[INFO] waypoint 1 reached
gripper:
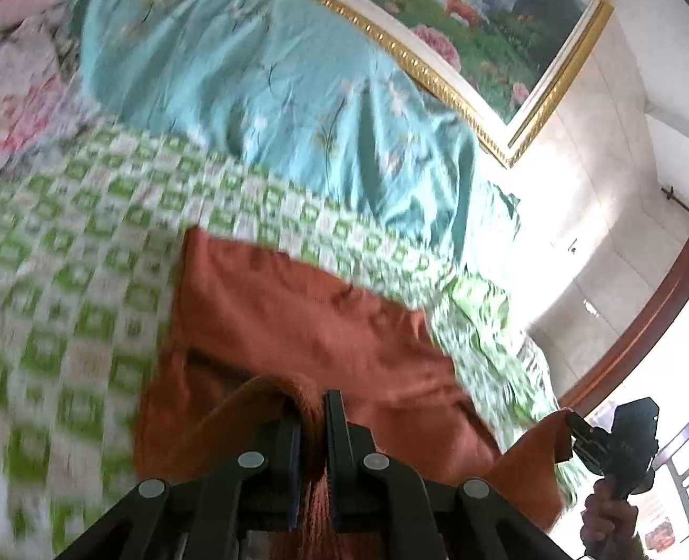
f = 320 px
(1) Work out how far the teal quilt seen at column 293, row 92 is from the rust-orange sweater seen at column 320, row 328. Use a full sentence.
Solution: The vector from the teal quilt seen at column 293, row 92 to the rust-orange sweater seen at column 320, row 328 has a length of 16.2 inches.
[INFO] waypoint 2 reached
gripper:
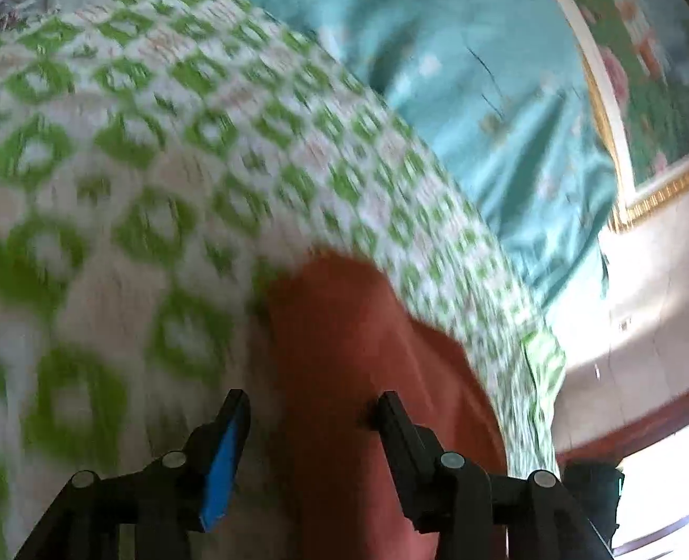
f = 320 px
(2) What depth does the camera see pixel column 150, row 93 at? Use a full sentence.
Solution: From where the picture was taken, pixel column 150, row 93 is about 6.5 inches away.
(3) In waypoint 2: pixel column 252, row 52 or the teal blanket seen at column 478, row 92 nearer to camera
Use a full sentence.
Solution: Of pixel column 252, row 52 and the teal blanket seen at column 478, row 92, the one in front from the camera's view is pixel column 252, row 52.
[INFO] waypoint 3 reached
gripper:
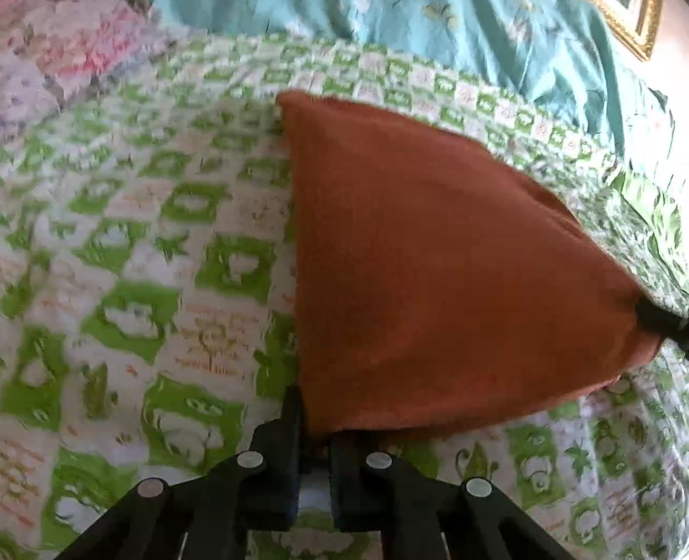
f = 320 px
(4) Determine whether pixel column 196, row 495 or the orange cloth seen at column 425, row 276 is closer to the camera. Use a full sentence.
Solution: Looking at pixel column 196, row 495 and the orange cloth seen at column 425, row 276, what sits nearer the lens is pixel column 196, row 495.
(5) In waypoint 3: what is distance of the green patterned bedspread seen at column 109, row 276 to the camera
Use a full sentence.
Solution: The green patterned bedspread seen at column 109, row 276 lies at roughly 5.3 inches from the camera.
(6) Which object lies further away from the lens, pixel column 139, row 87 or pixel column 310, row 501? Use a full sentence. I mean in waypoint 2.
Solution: Checking pixel column 139, row 87 against pixel column 310, row 501, the farther from the camera turns out to be pixel column 139, row 87.
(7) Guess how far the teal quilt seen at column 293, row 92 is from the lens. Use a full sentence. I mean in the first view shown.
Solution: Relative to the camera, the teal quilt seen at column 293, row 92 sits at a depth of 19.9 inches.
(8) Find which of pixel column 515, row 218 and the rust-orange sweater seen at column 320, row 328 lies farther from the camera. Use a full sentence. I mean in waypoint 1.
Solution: Of pixel column 515, row 218 and the rust-orange sweater seen at column 320, row 328, the more remote from the camera is pixel column 515, row 218.
